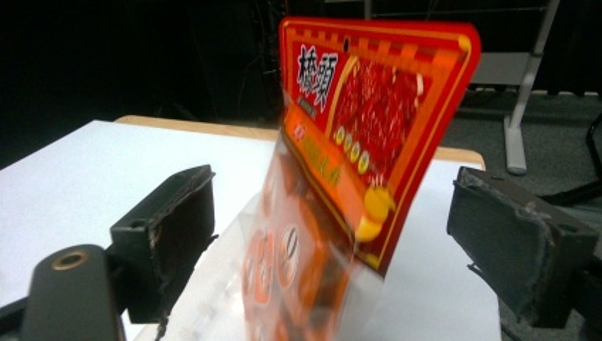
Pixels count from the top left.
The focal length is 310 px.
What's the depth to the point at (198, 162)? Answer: It's roughly 51.7 cm from the lens.
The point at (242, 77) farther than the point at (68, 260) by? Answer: The gap is 163.8 cm.
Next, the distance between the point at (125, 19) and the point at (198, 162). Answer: They're about 128.1 cm apart.
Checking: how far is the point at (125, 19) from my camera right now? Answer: Its depth is about 140.1 cm.
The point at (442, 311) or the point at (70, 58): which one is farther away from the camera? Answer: The point at (70, 58) is the more distant one.
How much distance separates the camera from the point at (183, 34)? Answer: It's about 144.8 cm away.
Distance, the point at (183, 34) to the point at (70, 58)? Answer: Approximately 47.8 cm.
